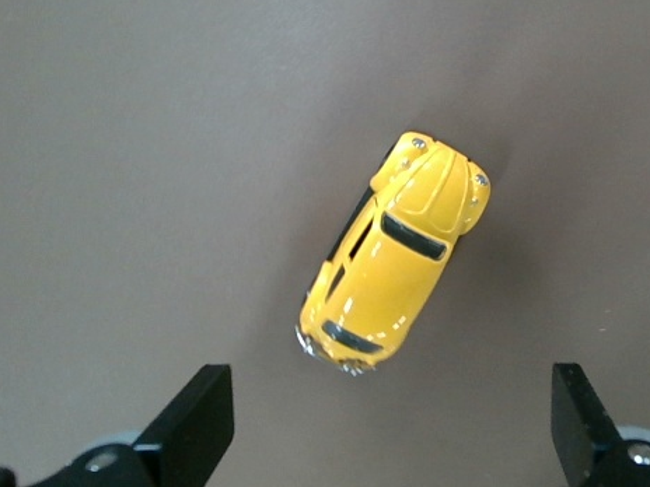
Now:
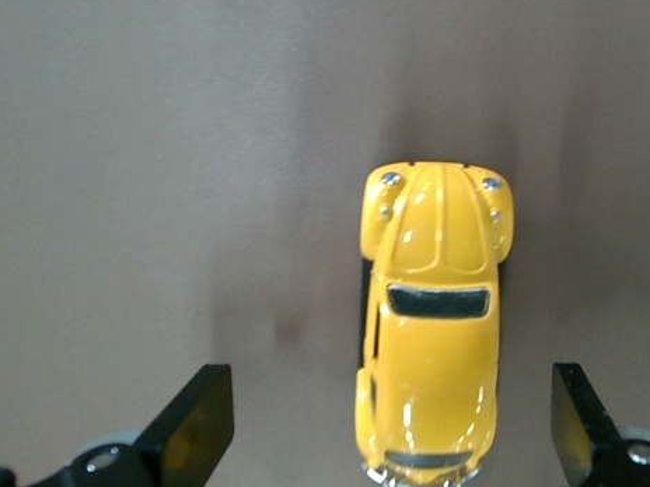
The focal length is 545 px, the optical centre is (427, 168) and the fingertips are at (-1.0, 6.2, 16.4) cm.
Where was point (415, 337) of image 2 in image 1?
[387, 253]
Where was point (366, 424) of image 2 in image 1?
[315, 300]
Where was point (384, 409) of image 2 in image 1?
[338, 293]
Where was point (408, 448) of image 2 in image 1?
[338, 323]
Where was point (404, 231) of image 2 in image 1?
[411, 182]
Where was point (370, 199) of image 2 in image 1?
[398, 150]
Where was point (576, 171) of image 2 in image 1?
[537, 199]
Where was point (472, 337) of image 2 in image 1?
[422, 271]
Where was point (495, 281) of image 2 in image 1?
[452, 244]
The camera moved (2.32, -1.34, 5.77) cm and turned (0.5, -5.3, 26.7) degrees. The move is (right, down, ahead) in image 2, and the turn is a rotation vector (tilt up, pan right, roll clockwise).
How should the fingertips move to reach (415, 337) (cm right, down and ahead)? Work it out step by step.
In image 1: (387, 253)
Lens distortion: small
With the camera's turn undone = (387, 253) rotated by (-0.5, 5.3, -26.7) degrees = (479, 255)
Disparity in y = 255 - 337 = -82 px
Pixels from centre = 255 - 168 = 87 px
Depth = (focal length × move down - pixels from centre × move ahead) / disparity = (545 × (-1.34) - 87 × 5.77) / (-82) = (-730.3 - 501.99) / (-82) = -1232.29 / (-82) = 15.0 cm
Right of the camera = (x - centre x) × depth / focal length = (415 - 427) × 15.0 / 545 = -0.3 cm
Down from the camera = (y - centre y) × depth / focal length = (337 - 168) × 15.0 / 545 = 4.7 cm
From the fingertips = (right, down, depth) - fingertips = (-0.3, 4.7, 15.0) - (-1.0, 6.2, 16.4) = (0.7, -1.5, -1.4) cm
Would the fingertips close on that exact spot? maybe
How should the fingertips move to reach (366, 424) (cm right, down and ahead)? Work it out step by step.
In image 1: (315, 300)
Lens distortion: small
With the camera's turn undone = (315, 300) rotated by (-0.5, 5.3, -26.7) degrees = (436, 328)
Disparity in y = 328 - 424 = -96 px
Pixels from centre = 328 - 168 = 160 px
Depth = (focal length × move down - pixels from centre × move ahead) / disparity = (545 × (-1.34) - 160 × 5.77) / (-96) = (-730.3 - 923.2) / (-96) = -1653.5 / (-96) = 17.2 cm
Right of the camera = (x - centre x) × depth / focal length = (366 - 427) × 17.2 / 545 = -1.9 cm
Down from the camera = (y - centre y) × depth / focal length = (424 - 168) × 17.2 / 545 = 8.1 cm
From the fingertips = (right, down, depth) - fingertips = (-1.9, 8.1, 17.2) - (-1.0, 6.2, 16.4) = (-0.9, 1.9, 0.8) cm
Would the fingertips close on that exact spot? no
